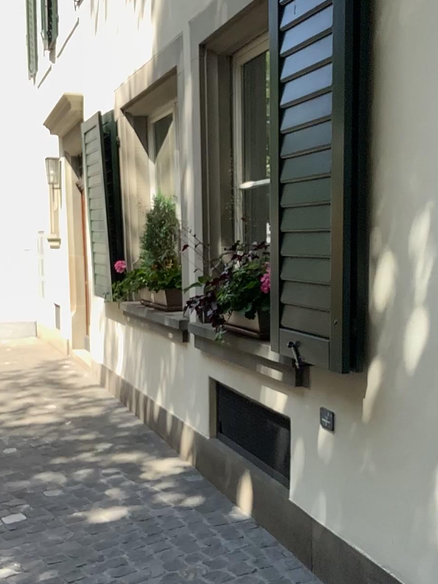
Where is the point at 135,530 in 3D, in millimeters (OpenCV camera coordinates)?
(-400, 1137, 3638)

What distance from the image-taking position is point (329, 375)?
287 cm

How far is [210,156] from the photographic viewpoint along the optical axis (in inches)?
172

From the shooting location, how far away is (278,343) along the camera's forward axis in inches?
129

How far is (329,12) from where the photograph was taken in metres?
2.70

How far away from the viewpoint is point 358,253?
8.76ft

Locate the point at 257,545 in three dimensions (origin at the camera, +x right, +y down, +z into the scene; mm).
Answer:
(172, 1135, 3404)

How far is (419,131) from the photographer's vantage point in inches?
92.2

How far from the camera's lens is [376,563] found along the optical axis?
2.64 metres

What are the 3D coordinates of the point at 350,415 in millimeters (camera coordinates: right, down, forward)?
(482, 451, 2781)

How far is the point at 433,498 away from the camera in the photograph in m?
2.31

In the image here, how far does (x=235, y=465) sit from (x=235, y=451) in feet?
0.25

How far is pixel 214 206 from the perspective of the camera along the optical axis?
4.41 metres

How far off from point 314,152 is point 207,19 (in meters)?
1.64

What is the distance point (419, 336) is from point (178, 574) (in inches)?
59.6
